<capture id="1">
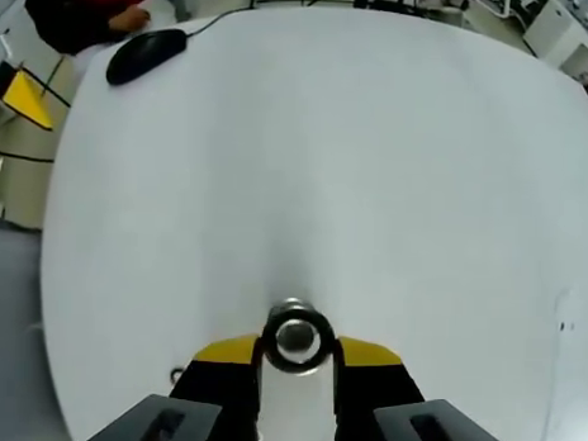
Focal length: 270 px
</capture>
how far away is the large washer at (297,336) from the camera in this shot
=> 4.8 inches.
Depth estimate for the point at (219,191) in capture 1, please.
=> 8.4 inches.
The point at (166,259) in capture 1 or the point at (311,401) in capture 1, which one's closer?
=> The point at (311,401) in capture 1.
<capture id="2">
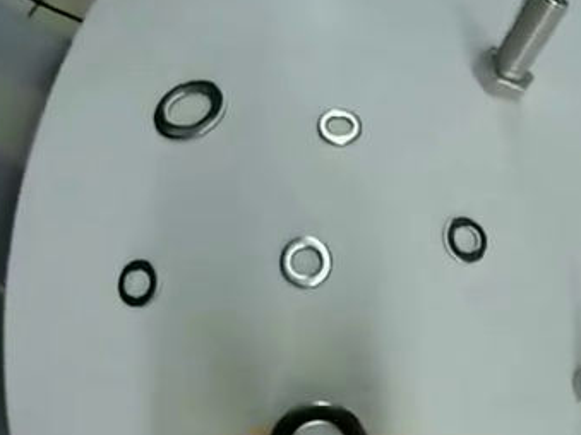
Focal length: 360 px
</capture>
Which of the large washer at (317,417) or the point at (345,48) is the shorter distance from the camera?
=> The large washer at (317,417).
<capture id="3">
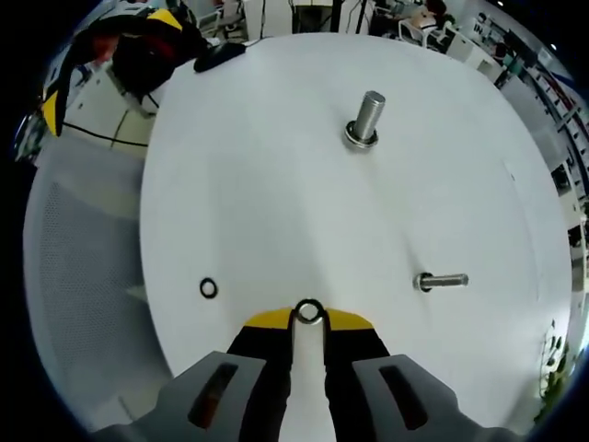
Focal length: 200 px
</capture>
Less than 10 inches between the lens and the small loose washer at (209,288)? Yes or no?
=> Yes.
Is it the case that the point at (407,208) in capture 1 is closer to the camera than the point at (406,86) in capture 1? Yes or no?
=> Yes.
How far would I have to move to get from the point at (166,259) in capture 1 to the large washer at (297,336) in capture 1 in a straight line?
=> 5.1 inches.
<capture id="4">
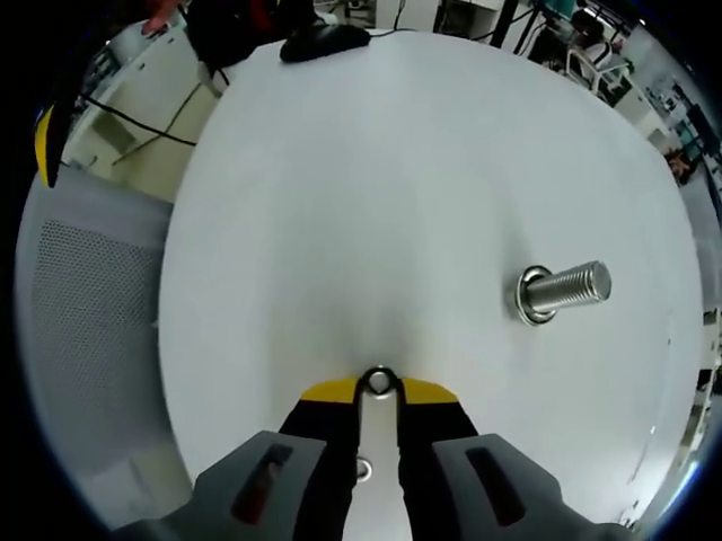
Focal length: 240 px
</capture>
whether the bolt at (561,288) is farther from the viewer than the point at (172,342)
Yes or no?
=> No.
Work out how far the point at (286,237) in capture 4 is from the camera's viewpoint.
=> 5.5 inches.
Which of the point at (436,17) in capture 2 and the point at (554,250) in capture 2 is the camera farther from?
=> The point at (436,17) in capture 2.
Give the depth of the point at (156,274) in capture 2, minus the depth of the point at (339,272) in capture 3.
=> -0.8 inches.
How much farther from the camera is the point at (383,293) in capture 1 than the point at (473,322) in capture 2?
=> 2.8 inches.
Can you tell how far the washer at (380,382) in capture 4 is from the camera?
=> 4.8 inches.
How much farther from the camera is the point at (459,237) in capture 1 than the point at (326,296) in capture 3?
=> 2.2 inches.
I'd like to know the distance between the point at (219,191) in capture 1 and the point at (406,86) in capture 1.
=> 8.9 inches.
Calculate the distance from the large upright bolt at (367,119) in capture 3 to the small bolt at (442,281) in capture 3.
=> 5.9 inches.
